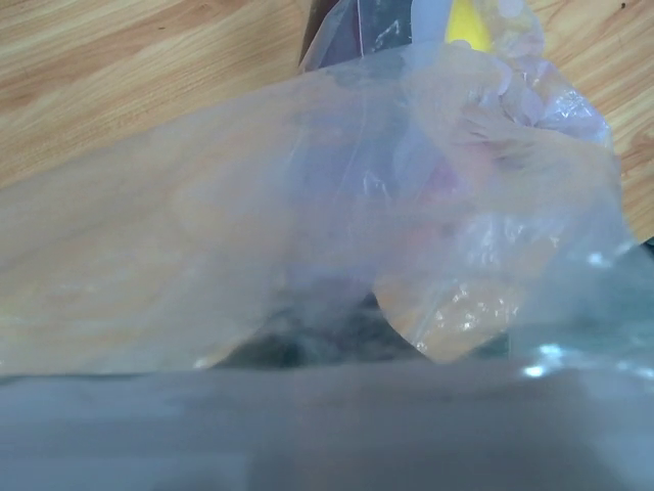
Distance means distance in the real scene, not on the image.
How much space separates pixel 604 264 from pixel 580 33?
0.165 m

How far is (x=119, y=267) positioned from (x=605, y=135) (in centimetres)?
33.0

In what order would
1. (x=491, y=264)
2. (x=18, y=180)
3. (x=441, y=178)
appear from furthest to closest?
(x=491, y=264), (x=441, y=178), (x=18, y=180)

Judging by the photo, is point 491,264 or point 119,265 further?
point 491,264

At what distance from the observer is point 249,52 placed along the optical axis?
223mm

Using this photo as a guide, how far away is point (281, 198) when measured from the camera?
232 millimetres

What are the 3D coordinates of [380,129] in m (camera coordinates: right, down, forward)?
(0.028, -0.072, 0.241)

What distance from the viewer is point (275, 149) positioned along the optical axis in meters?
0.229

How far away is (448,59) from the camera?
9.55 inches

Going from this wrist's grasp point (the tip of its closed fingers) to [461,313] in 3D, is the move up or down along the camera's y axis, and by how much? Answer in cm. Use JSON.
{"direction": "down", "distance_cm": 2.4}

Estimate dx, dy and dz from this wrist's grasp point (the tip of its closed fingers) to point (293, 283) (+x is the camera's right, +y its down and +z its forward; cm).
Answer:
(-2.3, 0.1, 8.8)

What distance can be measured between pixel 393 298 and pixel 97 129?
0.196m

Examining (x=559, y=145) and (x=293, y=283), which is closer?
(x=293, y=283)

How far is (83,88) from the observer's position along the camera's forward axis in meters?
0.207

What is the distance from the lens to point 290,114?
23.0 cm

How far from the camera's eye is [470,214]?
0.859 feet

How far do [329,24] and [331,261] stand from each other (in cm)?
13.8

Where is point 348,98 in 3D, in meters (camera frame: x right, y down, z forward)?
(0.009, -0.088, 0.235)

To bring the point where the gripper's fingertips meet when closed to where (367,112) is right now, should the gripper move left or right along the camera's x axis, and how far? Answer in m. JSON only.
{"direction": "right", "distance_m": 0.021}

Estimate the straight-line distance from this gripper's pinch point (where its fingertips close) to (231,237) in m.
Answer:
0.102

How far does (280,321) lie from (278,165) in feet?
0.301

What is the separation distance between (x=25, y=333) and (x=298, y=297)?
0.486 ft

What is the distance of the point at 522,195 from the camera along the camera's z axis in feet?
0.887

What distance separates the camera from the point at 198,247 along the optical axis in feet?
0.743

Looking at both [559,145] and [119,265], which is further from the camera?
[559,145]

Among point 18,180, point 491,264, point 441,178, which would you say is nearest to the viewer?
point 18,180

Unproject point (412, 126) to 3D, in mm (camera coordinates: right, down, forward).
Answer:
(48, -75, 246)
